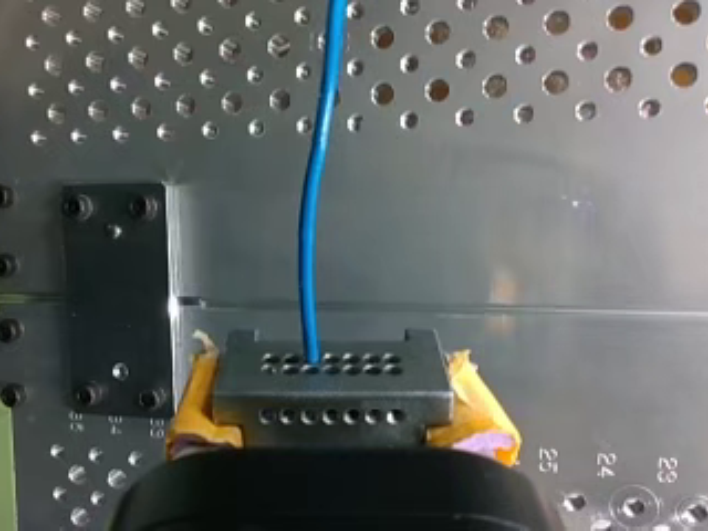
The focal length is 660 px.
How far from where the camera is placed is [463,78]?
0.24 meters

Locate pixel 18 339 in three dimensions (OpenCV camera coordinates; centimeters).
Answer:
(-15.2, 3.3, 29.4)

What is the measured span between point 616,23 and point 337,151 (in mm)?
104

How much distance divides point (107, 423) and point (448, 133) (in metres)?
0.19

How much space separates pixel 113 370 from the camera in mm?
280

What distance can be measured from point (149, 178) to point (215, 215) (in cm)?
3.3

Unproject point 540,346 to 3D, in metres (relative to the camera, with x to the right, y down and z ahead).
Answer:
(0.068, 0.029, 0.245)

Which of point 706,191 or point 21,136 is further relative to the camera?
point 21,136

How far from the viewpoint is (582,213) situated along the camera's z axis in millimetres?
238

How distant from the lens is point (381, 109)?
250 millimetres

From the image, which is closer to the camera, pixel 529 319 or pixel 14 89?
pixel 529 319

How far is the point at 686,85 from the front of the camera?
229 millimetres

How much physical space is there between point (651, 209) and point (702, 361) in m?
0.06

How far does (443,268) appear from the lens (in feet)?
0.82

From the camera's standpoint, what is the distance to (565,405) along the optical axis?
24.5cm

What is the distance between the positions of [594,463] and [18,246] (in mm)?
253

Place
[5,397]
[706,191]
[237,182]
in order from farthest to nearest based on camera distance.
[5,397], [237,182], [706,191]

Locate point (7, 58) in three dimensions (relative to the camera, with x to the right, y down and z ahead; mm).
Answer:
(-149, -89, 283)

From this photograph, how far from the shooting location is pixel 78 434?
11.48 inches

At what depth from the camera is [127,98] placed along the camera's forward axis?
27.2 cm

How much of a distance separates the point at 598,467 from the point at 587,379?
0.03 metres

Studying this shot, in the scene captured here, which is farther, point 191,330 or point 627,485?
point 191,330

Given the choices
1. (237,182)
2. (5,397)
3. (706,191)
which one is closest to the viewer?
(706,191)
